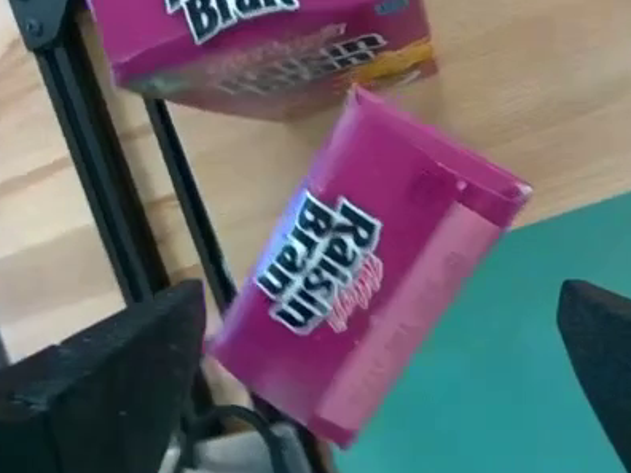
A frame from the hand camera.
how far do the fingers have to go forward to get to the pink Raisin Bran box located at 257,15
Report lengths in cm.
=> 1.8 centimeters
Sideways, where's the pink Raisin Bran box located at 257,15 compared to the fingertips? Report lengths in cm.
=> left: 2.7 centimeters
